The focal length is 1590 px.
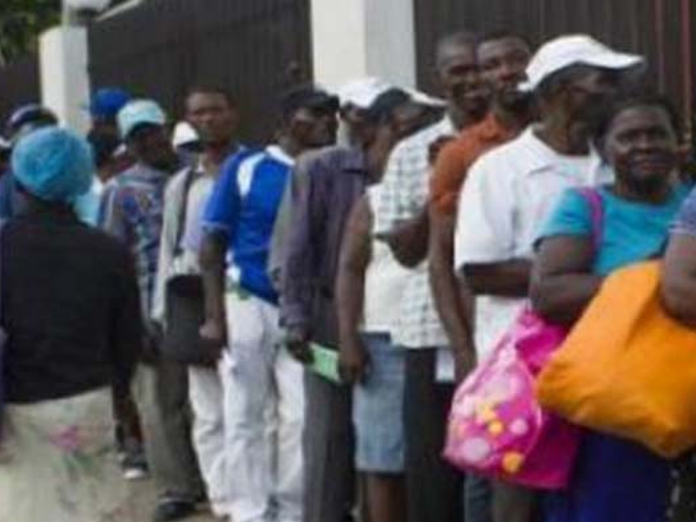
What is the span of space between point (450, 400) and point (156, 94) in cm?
527

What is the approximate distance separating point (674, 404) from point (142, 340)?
1937 millimetres

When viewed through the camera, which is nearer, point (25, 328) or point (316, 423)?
point (25, 328)

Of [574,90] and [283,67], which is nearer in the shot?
[574,90]

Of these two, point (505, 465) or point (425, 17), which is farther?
point (425, 17)

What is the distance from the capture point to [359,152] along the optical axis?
5648mm

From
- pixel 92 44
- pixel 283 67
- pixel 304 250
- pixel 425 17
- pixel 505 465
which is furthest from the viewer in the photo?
pixel 92 44

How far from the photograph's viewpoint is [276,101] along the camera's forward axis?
7.99m

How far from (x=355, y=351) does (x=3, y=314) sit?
132cm

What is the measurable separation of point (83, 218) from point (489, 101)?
4.24 ft

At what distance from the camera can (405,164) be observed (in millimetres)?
5119

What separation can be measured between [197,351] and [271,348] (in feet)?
1.44

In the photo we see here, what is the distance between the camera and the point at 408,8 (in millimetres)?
6890

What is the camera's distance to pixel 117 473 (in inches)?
184

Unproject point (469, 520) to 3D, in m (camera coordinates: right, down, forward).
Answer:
(0.37, 0.79, 4.84)

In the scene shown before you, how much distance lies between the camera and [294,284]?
571 centimetres

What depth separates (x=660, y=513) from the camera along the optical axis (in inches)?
157

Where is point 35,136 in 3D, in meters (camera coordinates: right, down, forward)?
(-0.88, -0.35, 4.53)

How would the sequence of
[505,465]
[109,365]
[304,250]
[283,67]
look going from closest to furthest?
[505,465], [109,365], [304,250], [283,67]

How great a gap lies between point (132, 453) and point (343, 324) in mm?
3124

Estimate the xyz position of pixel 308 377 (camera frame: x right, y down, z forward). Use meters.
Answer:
(-0.15, 0.44, 5.93)

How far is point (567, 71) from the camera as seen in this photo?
4.22m

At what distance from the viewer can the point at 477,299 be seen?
4.56m
